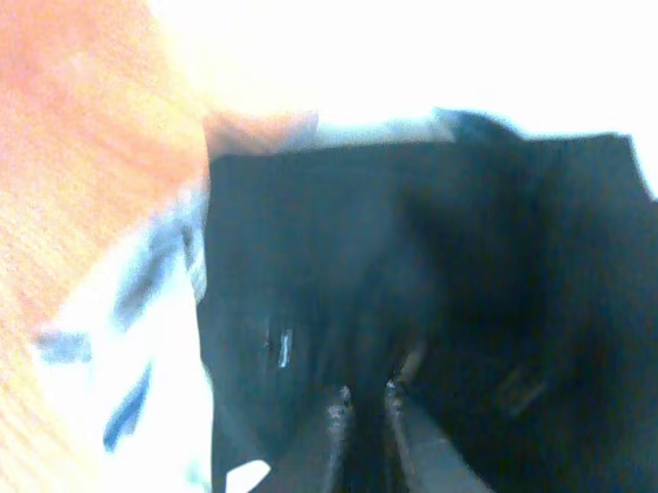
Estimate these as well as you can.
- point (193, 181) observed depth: 35 cm.
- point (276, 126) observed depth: 37 cm.
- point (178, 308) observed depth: 26 cm.
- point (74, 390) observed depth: 24 cm.
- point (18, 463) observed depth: 25 cm.
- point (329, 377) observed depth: 24 cm.
